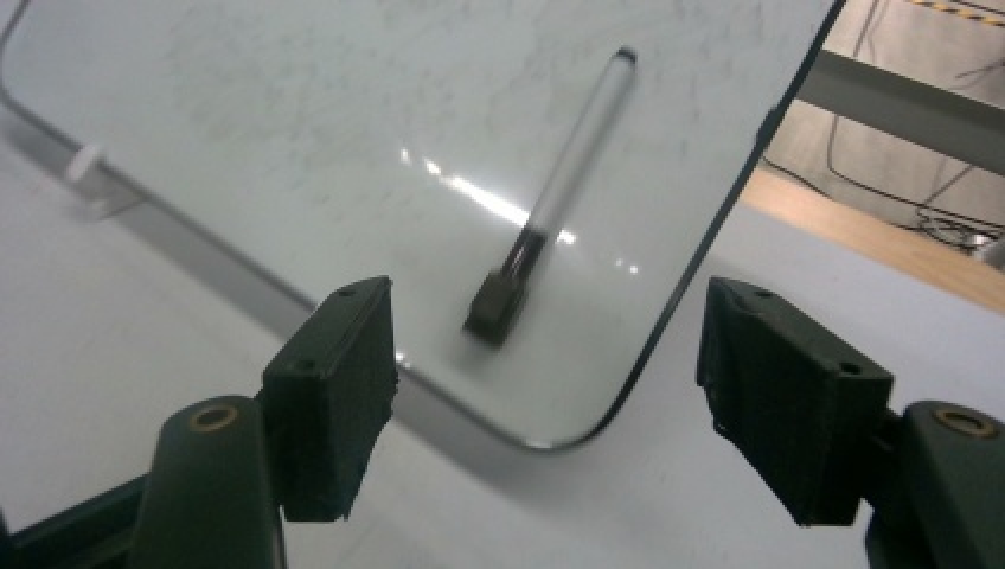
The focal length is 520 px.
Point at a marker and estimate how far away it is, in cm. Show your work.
Position in the image: (496, 302)
Opposite edges: (480, 338), (626, 47)
Size in the image = sqrt((626 - 480)^2 + (338 - 47)^2) = 326 px
True size: about 12.4 cm
Depth = focal length * true size / size in the image = 520 * 12.4 / 326 = 19.8 cm
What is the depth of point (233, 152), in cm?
24.1
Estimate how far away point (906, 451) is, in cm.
6.4
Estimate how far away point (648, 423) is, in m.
0.233
